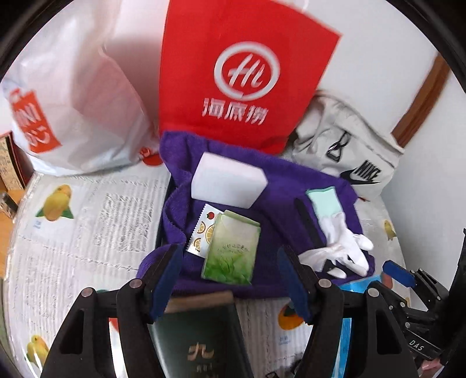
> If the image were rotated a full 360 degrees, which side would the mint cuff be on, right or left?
right
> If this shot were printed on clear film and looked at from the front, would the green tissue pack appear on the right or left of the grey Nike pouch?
left
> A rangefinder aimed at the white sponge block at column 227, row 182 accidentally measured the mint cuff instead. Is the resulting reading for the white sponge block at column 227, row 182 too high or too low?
too high
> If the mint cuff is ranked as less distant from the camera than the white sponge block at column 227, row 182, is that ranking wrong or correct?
wrong
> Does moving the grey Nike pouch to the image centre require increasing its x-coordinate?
no
